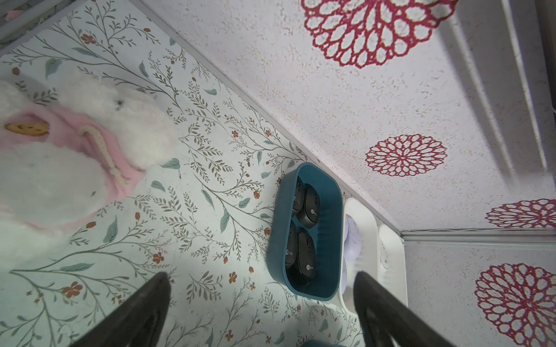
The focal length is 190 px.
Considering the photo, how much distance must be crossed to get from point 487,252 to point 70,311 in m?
1.06

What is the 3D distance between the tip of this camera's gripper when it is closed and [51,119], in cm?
23.0

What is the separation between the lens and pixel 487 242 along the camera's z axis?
649 millimetres

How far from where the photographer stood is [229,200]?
365 mm

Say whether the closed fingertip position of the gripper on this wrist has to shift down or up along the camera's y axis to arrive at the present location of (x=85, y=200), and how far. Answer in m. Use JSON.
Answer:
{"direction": "up", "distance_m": 0.032}

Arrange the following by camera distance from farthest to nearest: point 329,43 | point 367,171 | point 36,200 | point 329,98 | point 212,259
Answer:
point 367,171 > point 329,98 > point 329,43 > point 212,259 > point 36,200

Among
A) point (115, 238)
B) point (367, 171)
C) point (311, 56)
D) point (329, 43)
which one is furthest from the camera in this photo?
point (367, 171)

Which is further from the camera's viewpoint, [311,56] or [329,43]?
[311,56]

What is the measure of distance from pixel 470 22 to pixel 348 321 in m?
0.58

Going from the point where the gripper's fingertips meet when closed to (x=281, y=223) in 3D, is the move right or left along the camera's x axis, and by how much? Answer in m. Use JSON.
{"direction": "right", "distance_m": 0.032}

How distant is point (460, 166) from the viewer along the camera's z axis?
48.4 cm

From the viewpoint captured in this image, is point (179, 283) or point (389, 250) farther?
point (389, 250)

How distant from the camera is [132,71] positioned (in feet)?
1.03

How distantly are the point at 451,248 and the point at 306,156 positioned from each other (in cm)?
68.1

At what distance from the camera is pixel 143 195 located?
28.6 centimetres

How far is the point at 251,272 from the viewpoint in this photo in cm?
35.7

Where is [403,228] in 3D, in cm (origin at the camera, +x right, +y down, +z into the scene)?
(59.8, 22.6, 82.8)

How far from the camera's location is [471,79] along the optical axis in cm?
32.8

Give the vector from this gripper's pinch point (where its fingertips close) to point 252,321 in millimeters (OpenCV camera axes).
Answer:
(-21, 195, 243)

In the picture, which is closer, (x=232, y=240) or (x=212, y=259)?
(x=212, y=259)

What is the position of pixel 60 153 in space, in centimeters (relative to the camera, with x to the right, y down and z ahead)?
(-13.3, -1.1, 12.6)

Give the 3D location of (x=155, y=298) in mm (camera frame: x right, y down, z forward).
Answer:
(-43, 47, 76)

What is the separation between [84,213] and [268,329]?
34.7cm

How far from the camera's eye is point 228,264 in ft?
1.10

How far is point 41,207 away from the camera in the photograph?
11.4cm

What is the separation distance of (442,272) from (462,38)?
2.508 ft

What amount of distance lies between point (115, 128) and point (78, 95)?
0.04 m
